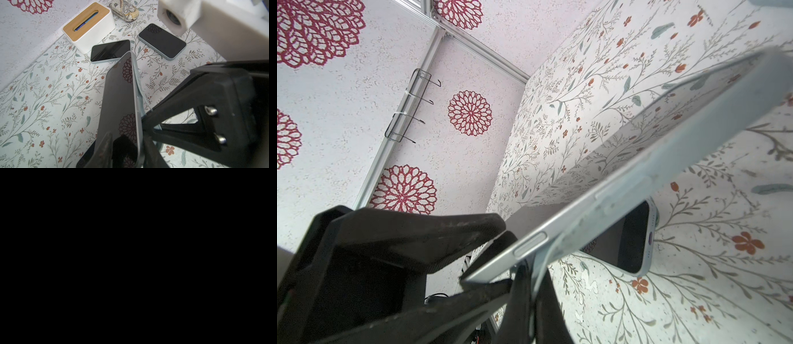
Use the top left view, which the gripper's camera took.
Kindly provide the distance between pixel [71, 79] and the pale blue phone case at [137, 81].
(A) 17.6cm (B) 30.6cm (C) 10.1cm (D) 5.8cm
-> B
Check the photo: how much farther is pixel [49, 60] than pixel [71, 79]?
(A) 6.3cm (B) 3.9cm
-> A
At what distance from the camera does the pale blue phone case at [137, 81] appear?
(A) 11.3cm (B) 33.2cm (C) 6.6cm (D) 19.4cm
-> A
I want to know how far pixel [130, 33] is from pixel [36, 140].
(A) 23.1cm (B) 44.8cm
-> B
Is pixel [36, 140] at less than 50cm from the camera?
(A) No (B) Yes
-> B
